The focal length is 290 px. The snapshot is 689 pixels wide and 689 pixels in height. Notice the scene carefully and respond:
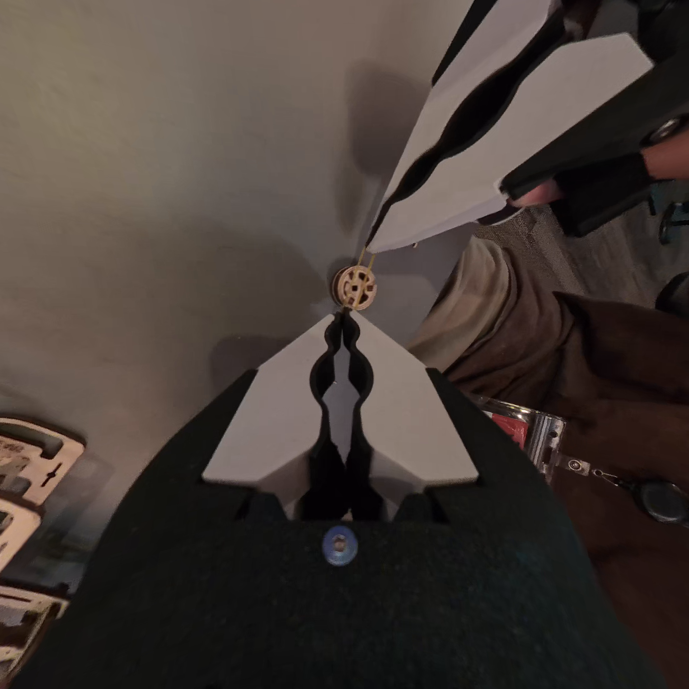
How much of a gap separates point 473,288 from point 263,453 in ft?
0.810

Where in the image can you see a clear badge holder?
[522, 440]

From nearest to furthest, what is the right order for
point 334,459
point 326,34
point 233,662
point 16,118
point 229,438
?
point 233,662
point 229,438
point 16,118
point 326,34
point 334,459

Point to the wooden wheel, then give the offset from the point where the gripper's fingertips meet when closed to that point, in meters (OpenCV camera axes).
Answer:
(355,289), offset (0.006, -0.016, 0.009)

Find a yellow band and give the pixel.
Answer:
(361, 261)

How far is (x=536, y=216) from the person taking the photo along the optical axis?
1.260 metres

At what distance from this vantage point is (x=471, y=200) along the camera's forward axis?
107 millimetres

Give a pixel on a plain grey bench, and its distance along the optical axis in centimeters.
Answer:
(168, 186), 12.1 centimeters

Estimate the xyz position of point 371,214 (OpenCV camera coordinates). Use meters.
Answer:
(0.016, -0.076, 0.168)

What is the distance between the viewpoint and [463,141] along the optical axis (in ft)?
0.388

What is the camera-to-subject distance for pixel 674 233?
192.3 centimetres

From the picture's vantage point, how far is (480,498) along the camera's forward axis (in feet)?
0.199

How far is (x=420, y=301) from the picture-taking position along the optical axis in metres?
0.200

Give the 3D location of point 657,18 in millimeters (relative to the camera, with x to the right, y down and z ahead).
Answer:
(79, -82, 73)

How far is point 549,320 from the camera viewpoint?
30.7 centimetres

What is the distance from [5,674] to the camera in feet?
0.328

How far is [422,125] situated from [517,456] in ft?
0.418

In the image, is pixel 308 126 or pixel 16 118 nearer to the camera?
pixel 16 118

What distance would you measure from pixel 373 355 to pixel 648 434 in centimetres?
25.6

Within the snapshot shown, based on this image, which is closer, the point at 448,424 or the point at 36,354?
the point at 448,424

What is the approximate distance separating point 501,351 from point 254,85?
0.275 metres
